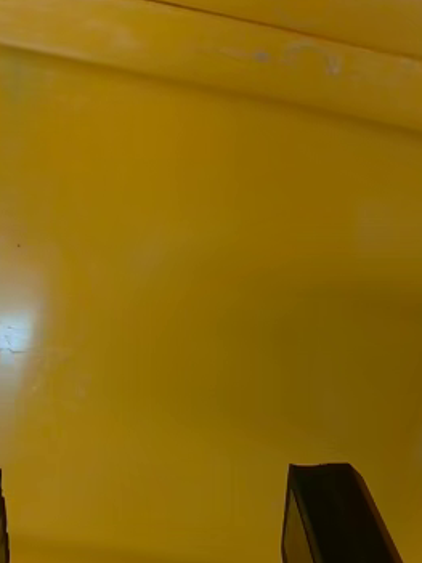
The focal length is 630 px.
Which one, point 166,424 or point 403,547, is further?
point 403,547

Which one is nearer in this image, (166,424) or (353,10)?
(353,10)

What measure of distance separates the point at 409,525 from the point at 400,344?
9.9cm

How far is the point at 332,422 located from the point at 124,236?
0.12m

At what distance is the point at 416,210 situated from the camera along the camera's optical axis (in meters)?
0.22

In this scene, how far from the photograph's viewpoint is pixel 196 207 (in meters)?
0.22

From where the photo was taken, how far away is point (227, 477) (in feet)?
0.93

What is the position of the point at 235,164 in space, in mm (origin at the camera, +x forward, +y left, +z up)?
(209, -8, 39)

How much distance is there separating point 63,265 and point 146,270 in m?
0.03

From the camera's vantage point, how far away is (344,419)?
0.27m

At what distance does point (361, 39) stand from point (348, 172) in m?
0.09

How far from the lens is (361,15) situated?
126 millimetres

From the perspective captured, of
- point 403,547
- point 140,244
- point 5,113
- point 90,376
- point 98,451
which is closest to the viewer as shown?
point 5,113

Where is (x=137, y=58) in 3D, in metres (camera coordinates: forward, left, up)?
(0.127, 0.015, 0.047)

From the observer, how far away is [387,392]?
0.26m

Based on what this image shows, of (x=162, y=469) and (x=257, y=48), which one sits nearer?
(x=257, y=48)

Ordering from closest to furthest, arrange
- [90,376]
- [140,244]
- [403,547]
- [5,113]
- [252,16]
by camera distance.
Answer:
[252,16]
[5,113]
[140,244]
[90,376]
[403,547]

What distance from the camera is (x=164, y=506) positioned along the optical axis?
289 mm

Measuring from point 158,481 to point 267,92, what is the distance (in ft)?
0.65

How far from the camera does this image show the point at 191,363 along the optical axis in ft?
0.82

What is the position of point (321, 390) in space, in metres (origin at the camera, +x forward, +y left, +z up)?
(0.261, -0.043, -0.042)

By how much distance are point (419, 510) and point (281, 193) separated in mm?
167

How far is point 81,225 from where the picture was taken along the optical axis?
0.710ft
